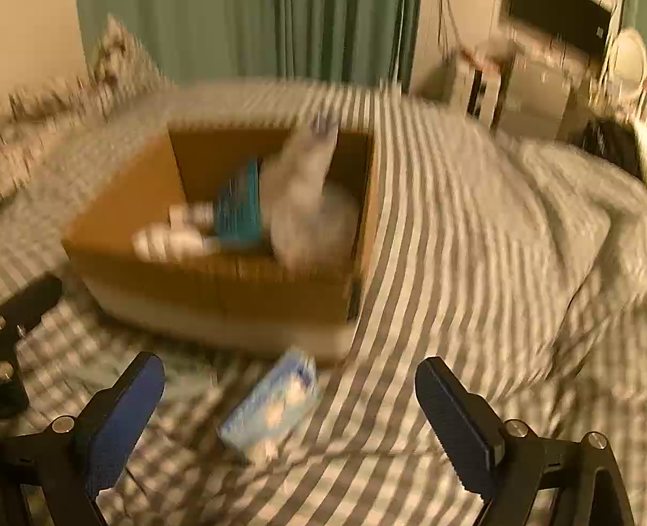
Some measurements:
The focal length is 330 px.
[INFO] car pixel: not visible
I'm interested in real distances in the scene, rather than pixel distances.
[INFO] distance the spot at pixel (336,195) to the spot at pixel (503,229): 24.6 centimeters
